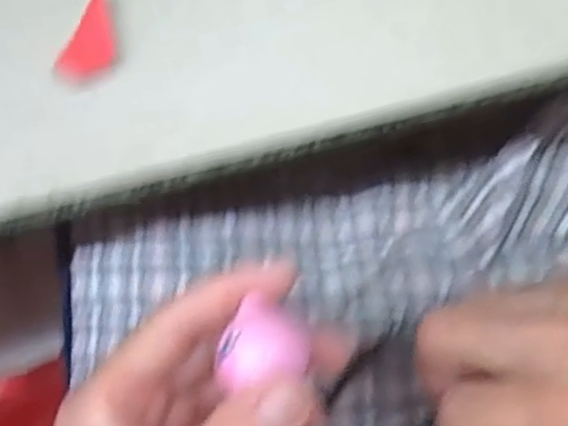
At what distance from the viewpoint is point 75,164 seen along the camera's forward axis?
0.834ft

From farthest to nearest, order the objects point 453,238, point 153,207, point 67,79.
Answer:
point 453,238 > point 153,207 > point 67,79

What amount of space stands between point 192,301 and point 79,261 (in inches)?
5.10

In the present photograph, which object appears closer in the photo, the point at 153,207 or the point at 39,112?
the point at 39,112

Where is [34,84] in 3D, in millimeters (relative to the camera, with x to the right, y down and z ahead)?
(-90, -46, 255)

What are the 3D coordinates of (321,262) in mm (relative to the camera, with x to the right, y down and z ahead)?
(18, 25, 384)

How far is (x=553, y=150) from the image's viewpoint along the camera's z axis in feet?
1.343

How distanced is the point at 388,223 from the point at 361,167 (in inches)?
1.39

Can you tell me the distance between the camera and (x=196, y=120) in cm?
25.7

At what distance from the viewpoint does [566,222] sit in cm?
39.2

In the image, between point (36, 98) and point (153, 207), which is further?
point (153, 207)

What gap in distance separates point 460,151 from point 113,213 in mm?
190

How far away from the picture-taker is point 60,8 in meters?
0.257

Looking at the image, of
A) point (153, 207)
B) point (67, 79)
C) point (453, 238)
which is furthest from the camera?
point (453, 238)

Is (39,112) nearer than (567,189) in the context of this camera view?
Yes

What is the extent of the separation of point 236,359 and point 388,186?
189mm

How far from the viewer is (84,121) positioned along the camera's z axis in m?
0.255

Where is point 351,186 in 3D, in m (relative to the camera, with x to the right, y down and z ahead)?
(0.035, -0.015, 0.405)

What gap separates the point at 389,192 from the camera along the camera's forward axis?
398mm

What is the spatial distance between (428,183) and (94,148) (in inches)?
8.28

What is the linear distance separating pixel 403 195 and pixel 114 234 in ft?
0.509

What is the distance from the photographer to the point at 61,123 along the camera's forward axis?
0.255 m

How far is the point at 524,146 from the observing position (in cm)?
36.8
